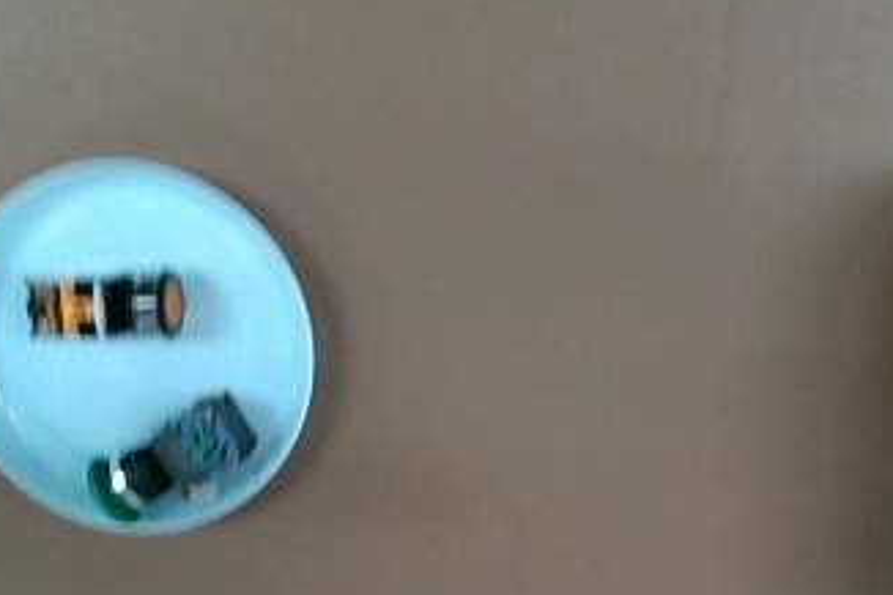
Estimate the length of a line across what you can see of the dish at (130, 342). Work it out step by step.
Actual size ≈ 18.6 cm
Edge pixels: (130, 160), (130, 533)
Size in the image = 533 − 160 = 373 px
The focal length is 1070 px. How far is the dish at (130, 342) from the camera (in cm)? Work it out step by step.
Distance = focal length × actual size ÷ size in the image = 1070 × 18.6 ÷ 373 = 53.4 cm
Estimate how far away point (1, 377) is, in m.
0.55
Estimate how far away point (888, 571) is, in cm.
55.3
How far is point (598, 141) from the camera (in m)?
0.51
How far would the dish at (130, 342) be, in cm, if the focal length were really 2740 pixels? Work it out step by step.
Distance = focal length × actual size ÷ size in the image = 2740 × 18.6 ÷ 373 = 136.6 cm
